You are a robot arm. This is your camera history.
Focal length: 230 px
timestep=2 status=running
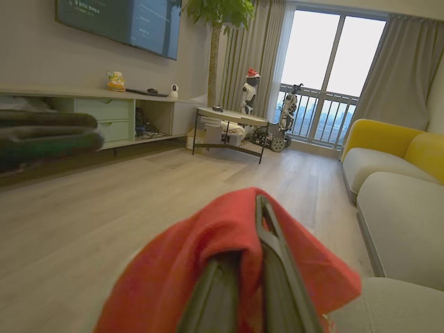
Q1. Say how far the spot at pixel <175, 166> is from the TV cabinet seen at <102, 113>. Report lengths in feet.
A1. Between the spot at pixel <175, 166> and the TV cabinet seen at <102, 113>, the distance is 2.2ft.

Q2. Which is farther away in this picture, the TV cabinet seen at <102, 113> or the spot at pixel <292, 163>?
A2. Measured from the camera, the farther of the TV cabinet seen at <102, 113> and the spot at pixel <292, 163> is the spot at pixel <292, 163>.

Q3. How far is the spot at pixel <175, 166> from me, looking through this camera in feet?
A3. The depth of the spot at pixel <175, 166> is 6.6ft.

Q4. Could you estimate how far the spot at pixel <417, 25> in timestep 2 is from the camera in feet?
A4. Measured from the camera, the spot at pixel <417, 25> in timestep 2 is 8.7ft away.

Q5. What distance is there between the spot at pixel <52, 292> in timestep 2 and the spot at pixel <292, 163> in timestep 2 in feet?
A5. The actual distance between the spot at pixel <52, 292> in timestep 2 and the spot at pixel <292, 163> in timestep 2 is close to 8.0ft.

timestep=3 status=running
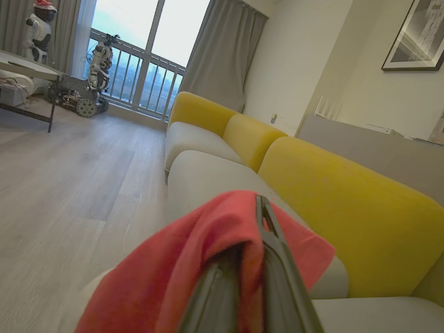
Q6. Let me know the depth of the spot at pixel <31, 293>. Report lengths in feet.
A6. The spot at pixel <31, 293> has a depth from the camera of 2.4ft.

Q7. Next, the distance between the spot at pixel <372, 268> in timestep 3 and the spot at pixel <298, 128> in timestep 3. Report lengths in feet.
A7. The actual distance between the spot at pixel <372, 268> in timestep 3 and the spot at pixel <298, 128> in timestep 3 is close to 4.5ft.

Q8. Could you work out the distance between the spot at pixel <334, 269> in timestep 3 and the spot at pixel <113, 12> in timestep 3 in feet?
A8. As the crow flies, the spot at pixel <334, 269> in timestep 3 to the spot at pixel <113, 12> in timestep 3 is 12.7ft.

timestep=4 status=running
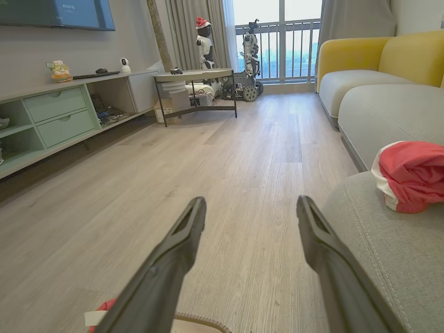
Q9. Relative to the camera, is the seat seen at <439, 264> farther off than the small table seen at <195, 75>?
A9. No.

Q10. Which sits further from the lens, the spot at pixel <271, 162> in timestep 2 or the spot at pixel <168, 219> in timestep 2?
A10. Of the spot at pixel <168, 219> in timestep 2 and the spot at pixel <271, 162> in timestep 2, the more distant from the viewpoint is the spot at pixel <271, 162> in timestep 2.

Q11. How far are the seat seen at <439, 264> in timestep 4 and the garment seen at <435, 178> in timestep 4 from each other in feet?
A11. From the seat seen at <439, 264> in timestep 4 to the garment seen at <435, 178> in timestep 4 it is 0.4ft.

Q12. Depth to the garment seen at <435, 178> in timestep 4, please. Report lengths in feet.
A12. The garment seen at <435, 178> in timestep 4 lies at roughly 0.9ft from the camera.

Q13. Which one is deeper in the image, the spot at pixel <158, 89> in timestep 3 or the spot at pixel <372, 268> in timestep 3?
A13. Of the spot at pixel <372, 268> in timestep 3 and the spot at pixel <158, 89> in timestep 3, the more remote from the camera is the spot at pixel <158, 89> in timestep 3.

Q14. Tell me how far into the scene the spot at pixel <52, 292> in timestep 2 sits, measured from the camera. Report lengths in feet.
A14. From where the picture was taken, the spot at pixel <52, 292> in timestep 2 is about 2.5ft away.

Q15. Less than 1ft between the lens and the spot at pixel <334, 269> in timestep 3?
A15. No.

